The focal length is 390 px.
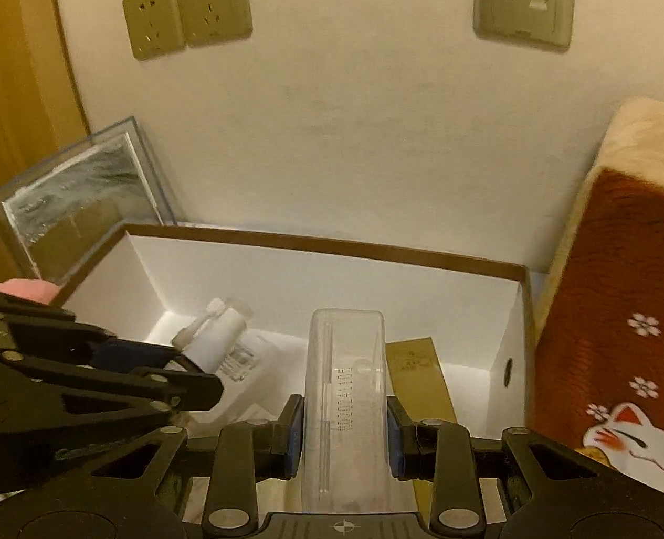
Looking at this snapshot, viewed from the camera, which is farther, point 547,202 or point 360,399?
point 547,202

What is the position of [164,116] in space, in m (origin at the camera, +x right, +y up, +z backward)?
(-0.210, 0.197, -0.437)

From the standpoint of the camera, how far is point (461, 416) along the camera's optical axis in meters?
0.28

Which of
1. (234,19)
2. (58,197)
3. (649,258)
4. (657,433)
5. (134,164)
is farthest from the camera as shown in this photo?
(134,164)

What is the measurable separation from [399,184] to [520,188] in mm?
125

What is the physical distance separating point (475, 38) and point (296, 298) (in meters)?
0.27

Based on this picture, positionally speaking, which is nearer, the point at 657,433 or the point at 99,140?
the point at 657,433

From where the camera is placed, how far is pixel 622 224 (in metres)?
0.13

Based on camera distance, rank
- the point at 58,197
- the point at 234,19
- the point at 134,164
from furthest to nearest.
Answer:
1. the point at 134,164
2. the point at 58,197
3. the point at 234,19

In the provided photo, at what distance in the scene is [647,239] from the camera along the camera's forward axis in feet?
0.41

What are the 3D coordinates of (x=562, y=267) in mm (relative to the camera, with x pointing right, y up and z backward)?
(110, 4, -164)

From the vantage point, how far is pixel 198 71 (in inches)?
15.10

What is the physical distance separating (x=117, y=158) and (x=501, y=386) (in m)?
0.49

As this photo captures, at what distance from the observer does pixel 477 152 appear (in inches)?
13.71

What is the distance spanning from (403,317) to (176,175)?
36.8 cm

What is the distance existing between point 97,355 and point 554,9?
398 millimetres

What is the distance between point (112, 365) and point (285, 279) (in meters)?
0.16

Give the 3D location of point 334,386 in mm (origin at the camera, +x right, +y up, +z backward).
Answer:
(1, -38, -123)

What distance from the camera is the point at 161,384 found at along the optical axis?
139 millimetres

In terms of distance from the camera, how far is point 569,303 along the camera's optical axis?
6.64 inches

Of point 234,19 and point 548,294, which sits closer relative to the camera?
point 548,294

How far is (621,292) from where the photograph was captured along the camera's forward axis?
144mm

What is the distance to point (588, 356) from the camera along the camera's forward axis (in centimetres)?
17.3
